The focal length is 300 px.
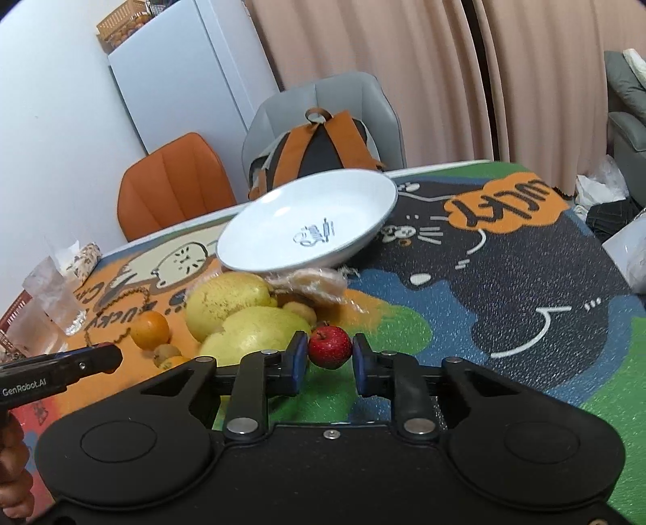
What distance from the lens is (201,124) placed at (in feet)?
3.243

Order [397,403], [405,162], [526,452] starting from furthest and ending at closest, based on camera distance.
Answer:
[405,162] > [397,403] > [526,452]

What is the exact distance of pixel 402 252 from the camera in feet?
0.916

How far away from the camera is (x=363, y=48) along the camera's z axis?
112.4 cm

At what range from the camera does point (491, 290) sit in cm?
21.0

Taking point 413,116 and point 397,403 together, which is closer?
point 397,403

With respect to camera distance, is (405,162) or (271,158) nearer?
(405,162)

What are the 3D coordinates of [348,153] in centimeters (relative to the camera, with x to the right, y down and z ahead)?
(3.7, -25.6, 65.6)

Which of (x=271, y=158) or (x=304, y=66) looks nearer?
(x=271, y=158)

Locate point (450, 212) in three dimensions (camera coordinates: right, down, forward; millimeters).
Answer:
(129, -58, 309)

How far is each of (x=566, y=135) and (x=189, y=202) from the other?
189.2 cm

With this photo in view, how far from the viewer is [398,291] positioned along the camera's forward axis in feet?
0.793

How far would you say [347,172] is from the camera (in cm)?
37.7

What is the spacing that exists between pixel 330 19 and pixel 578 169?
159.6 cm

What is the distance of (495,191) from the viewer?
0.316m

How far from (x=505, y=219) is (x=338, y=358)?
244 millimetres

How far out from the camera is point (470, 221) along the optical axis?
11.23 inches

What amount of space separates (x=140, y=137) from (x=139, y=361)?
122.0 cm

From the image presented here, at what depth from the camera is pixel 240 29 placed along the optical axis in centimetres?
92.6

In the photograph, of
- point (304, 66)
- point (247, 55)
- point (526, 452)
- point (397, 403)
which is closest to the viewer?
point (526, 452)

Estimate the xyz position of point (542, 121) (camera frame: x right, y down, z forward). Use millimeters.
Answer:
(1090, -749, 1143)

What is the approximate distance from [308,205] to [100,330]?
0.361 metres

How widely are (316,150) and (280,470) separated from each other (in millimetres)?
722
